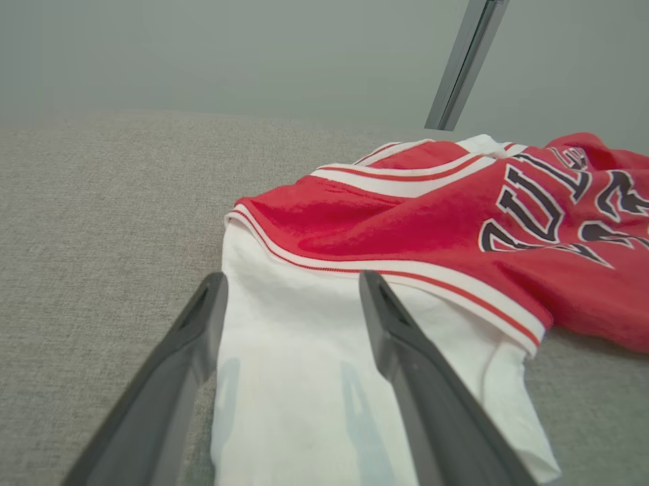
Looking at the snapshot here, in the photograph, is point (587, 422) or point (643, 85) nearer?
point (587, 422)

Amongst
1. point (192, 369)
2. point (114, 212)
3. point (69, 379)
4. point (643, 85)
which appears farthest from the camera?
point (643, 85)

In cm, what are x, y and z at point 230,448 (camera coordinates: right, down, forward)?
(-3.3, 7.3, 11.1)

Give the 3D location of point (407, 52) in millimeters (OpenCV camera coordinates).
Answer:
(143, -328, 589)

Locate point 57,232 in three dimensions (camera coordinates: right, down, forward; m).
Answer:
(-0.150, -0.006, 0.175)

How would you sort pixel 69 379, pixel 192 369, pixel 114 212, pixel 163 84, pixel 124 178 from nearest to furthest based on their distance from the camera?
pixel 192 369 < pixel 69 379 < pixel 114 212 < pixel 124 178 < pixel 163 84

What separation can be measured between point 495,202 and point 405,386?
6.35 inches

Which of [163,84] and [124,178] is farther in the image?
[163,84]

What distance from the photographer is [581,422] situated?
137mm

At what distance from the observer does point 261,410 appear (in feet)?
0.403

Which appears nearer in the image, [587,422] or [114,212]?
[587,422]

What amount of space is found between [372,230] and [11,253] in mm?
191

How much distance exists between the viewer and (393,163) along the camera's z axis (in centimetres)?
21.8

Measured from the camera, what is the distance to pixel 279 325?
150 mm

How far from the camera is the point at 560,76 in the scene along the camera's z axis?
0.645 meters

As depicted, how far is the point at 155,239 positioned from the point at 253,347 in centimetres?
8.9

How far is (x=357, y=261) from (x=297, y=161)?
0.412ft

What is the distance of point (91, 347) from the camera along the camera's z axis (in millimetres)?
129

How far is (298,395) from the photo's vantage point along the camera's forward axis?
0.424 ft

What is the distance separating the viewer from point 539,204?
20.8 centimetres

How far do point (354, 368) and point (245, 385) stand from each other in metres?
0.046

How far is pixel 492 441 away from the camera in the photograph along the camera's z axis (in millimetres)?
57

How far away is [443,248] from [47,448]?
7.72 inches
